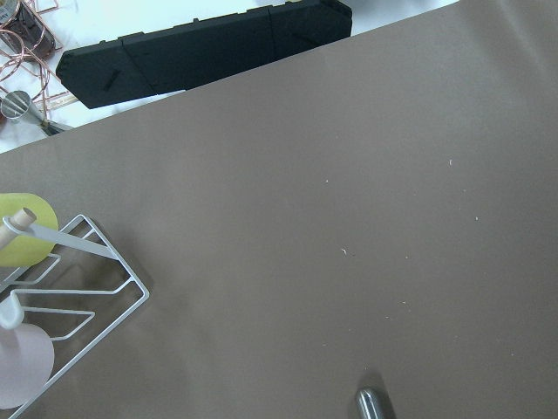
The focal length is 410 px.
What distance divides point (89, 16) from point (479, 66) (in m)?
0.620

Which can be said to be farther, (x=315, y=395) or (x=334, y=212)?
(x=334, y=212)

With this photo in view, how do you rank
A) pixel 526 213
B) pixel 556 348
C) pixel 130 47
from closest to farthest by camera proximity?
1. pixel 556 348
2. pixel 526 213
3. pixel 130 47

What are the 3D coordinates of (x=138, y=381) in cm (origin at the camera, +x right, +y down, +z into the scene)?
(-15.6, 18.7, 44.7)

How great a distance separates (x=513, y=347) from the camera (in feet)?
1.394

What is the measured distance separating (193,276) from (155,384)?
12.3 centimetres

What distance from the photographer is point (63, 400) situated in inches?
17.67

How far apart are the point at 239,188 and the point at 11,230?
24.3cm

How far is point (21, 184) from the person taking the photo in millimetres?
517

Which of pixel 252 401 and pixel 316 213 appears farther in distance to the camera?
pixel 316 213

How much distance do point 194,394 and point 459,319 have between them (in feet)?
0.975

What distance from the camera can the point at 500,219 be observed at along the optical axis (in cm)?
45.9

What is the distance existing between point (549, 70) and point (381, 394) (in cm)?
43.7

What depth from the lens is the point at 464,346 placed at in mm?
429

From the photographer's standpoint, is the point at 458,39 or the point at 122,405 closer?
the point at 122,405

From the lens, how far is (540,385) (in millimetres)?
414

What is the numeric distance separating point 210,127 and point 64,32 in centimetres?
37.8

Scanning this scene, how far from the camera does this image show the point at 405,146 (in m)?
0.489

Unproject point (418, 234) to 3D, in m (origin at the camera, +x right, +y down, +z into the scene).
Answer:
(0.159, 0.026, 0.462)

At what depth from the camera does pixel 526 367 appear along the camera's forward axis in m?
0.419

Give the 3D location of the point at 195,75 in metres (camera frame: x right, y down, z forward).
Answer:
(-0.119, -0.193, 0.574)

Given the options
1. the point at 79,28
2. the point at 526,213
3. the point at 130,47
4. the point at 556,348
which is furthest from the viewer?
the point at 79,28

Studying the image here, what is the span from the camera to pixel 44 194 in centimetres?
51.1
